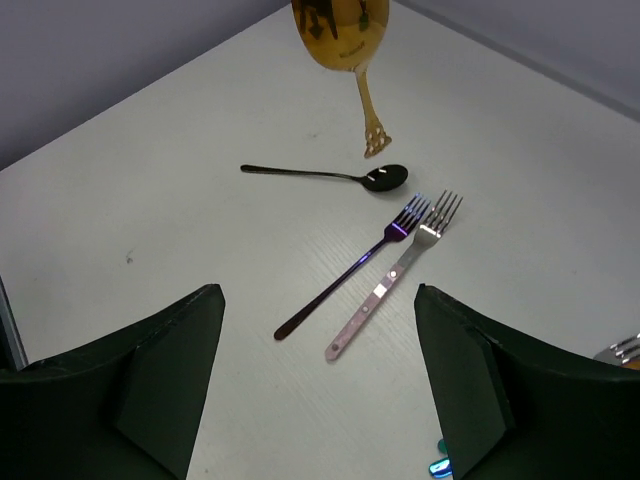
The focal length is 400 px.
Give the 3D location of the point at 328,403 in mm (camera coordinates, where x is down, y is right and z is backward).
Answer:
(145, 11, -345)

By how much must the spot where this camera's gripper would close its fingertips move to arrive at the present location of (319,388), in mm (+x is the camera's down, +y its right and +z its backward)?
(114, 3, -204)

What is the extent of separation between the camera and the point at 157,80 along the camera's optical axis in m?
0.67

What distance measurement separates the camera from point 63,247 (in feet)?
1.57

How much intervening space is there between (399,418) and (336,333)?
9.2 centimetres

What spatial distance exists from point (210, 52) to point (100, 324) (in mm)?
465

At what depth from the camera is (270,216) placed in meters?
0.46

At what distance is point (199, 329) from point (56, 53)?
0.63m

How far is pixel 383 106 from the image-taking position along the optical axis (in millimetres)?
524

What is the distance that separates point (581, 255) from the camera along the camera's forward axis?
0.38 metres

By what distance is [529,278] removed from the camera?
37.6cm

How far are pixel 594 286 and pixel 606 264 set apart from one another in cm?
2.8

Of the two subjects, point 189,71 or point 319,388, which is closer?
point 319,388

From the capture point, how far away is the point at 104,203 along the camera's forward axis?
0.51m

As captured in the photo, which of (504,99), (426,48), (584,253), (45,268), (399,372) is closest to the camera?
(399,372)

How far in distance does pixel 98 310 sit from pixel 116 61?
413 millimetres

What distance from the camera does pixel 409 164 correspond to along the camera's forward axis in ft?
1.53

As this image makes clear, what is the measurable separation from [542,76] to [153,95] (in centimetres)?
56.0

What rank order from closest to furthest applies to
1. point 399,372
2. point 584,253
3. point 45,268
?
point 399,372 → point 584,253 → point 45,268

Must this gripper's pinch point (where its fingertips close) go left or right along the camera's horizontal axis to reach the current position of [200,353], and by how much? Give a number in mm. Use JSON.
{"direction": "left", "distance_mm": 36}

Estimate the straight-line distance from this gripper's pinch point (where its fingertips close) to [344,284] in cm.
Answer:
25.5

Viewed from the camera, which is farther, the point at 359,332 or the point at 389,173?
the point at 389,173

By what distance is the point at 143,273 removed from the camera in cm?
44.2

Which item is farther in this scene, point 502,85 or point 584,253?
point 502,85

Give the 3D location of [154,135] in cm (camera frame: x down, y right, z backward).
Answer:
(-14.7, -23.2, -56.1)

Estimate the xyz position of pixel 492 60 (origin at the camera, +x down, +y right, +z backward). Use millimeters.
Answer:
(-247, 244, -541)

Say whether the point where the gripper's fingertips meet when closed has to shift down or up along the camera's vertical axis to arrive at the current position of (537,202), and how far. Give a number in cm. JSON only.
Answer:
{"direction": "up", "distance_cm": 5.9}
